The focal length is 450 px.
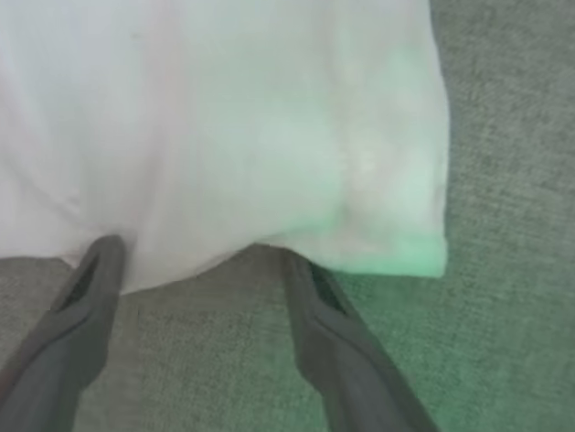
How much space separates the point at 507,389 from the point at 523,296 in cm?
2.2

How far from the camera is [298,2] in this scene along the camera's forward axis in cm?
9.6

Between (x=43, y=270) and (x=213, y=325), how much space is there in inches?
1.80

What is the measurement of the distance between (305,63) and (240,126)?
2.0cm

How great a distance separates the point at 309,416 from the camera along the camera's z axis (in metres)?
0.123

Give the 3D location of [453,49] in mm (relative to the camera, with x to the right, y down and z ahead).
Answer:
(36, -36, 104)

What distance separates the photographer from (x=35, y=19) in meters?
0.088

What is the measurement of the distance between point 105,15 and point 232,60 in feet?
0.098

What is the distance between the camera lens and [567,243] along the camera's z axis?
0.114 meters

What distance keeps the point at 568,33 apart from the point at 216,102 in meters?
0.076

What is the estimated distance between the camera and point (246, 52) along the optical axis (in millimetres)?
96

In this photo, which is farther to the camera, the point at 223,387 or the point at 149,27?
the point at 223,387

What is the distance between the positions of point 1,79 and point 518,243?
12.2 centimetres

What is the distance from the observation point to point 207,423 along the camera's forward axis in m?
0.122

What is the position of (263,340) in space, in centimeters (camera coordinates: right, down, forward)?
(-0.6, 3.1, 11.9)

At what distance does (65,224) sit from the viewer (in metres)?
0.101

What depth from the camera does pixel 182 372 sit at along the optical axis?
11.9cm

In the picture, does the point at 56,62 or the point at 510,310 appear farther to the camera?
the point at 510,310

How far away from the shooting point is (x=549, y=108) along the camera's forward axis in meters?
0.108

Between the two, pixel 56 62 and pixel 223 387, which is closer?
pixel 56 62

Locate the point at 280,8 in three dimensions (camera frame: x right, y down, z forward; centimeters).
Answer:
(-0.1, -4.4, 9.5)
